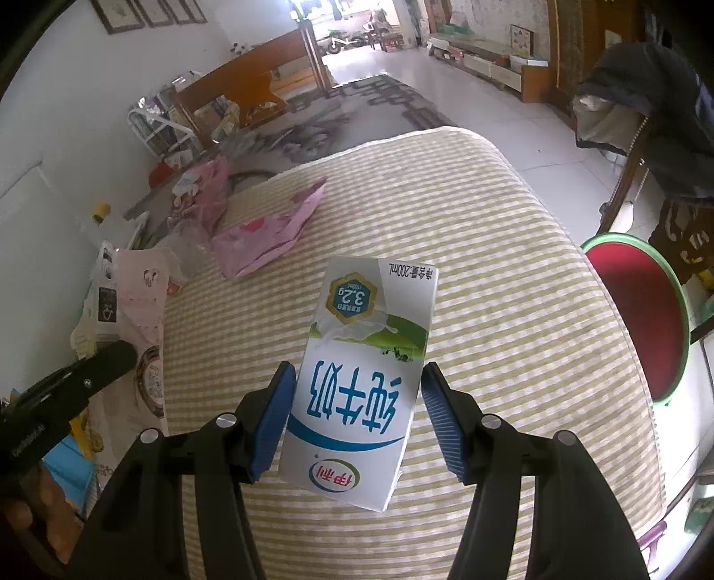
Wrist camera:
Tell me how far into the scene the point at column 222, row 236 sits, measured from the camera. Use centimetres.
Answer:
The depth is 26.0 centimetres.
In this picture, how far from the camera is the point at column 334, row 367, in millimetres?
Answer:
Looks like 110 millimetres.
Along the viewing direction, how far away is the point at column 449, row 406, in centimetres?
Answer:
The depth is 8.5 centimetres.
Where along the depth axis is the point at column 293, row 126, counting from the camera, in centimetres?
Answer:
Around 45.2 centimetres.
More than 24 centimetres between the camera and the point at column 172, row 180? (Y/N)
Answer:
Y
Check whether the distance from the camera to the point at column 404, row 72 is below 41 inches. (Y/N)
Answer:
N
